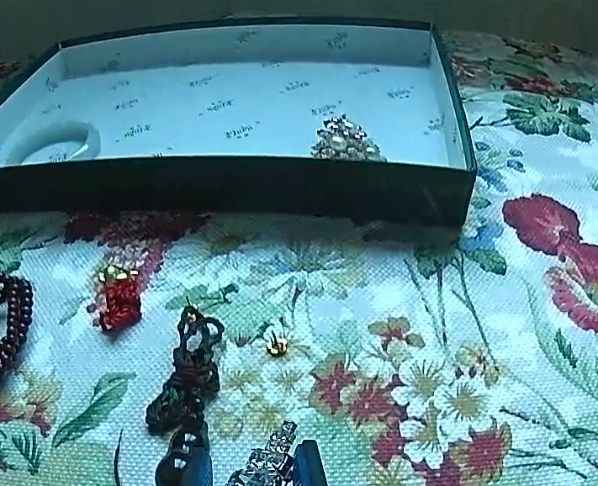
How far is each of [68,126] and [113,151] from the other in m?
0.052

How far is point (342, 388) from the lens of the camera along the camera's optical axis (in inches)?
7.47

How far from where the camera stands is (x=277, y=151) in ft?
1.004

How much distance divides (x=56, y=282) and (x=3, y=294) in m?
0.028

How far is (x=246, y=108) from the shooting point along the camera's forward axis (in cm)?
34.8

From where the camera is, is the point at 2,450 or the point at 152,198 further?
the point at 152,198

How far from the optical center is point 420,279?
230mm

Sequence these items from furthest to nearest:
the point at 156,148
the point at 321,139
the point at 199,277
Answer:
the point at 156,148 > the point at 321,139 > the point at 199,277

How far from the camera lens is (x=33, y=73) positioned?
388mm

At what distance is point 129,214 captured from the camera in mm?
274

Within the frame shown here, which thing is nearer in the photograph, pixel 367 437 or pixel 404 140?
pixel 367 437

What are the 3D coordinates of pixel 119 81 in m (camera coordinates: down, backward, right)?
(-0.142, -0.407, -0.148)

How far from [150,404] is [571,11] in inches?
25.50

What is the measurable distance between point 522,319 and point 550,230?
0.224ft

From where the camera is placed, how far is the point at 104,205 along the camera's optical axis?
0.903 ft

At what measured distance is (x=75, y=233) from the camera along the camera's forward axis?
0.873 ft

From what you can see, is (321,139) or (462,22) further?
(462,22)

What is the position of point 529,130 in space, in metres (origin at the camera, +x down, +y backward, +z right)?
(-0.082, -0.327, 0.158)

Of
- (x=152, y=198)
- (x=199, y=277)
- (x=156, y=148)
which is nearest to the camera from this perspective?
(x=199, y=277)

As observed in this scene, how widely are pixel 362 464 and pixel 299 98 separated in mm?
260

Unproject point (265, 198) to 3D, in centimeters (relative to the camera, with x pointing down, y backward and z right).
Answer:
(-2.2, -25.9, -1.7)

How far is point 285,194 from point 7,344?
149mm

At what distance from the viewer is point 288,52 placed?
16.12 inches
